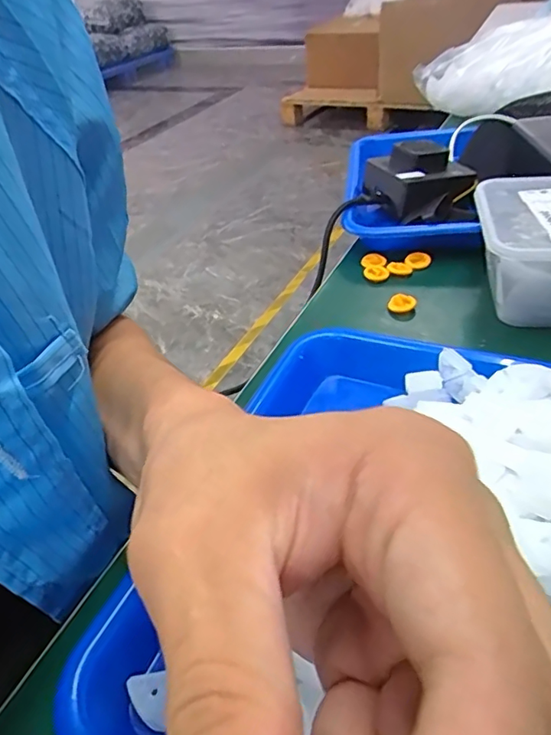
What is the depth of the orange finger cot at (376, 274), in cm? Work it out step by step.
Opposite edges: (362, 274), (390, 274)
Actual span ≈ 2.2 cm
Apparent span = 390 − 362 = 28 px
Focal length ≈ 540 px
Distance = focal length × actual span ÷ apparent span = 540 × 2.2 ÷ 28 = 42.4 cm
